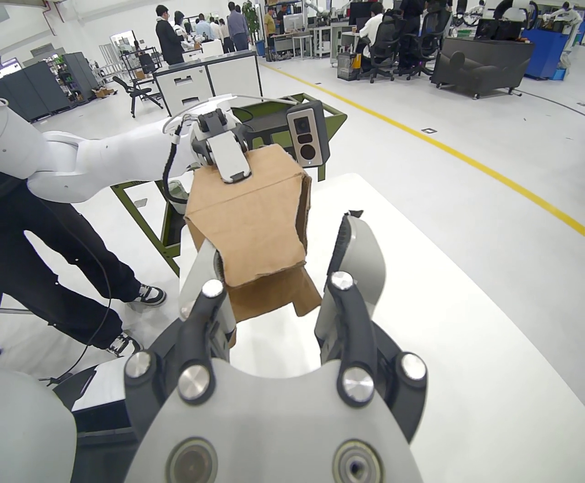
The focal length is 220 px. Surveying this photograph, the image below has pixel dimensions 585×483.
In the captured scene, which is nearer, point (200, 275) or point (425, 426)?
point (200, 275)

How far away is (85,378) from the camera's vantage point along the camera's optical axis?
615mm

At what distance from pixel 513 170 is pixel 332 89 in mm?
2793

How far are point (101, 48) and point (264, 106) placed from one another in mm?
6267

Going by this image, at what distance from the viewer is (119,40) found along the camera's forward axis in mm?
4295

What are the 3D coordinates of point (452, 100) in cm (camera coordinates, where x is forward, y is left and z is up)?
(268.8, -213.4, 169.1)

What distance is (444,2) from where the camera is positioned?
272.9cm

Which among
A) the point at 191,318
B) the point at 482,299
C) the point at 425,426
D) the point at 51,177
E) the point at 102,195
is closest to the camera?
the point at 191,318

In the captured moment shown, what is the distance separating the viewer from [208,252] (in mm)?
113

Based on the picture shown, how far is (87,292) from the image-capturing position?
121.4 cm

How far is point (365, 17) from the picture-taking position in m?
3.438

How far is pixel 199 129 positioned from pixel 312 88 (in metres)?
4.063

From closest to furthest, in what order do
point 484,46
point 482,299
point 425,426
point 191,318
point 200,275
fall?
1. point 191,318
2. point 200,275
3. point 425,426
4. point 482,299
5. point 484,46

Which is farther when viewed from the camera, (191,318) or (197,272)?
(197,272)

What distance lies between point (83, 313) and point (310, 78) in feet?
15.244

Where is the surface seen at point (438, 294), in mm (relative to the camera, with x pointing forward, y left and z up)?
(416, -295, -125)

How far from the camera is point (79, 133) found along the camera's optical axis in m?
3.199

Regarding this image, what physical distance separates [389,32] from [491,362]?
4397 millimetres

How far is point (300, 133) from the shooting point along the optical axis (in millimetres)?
247

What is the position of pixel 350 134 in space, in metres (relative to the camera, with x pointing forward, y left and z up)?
(2.311, -0.662, 1.034)

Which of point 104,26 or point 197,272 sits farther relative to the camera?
point 104,26

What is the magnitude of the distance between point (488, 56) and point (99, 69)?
6903 millimetres

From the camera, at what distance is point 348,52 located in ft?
12.120
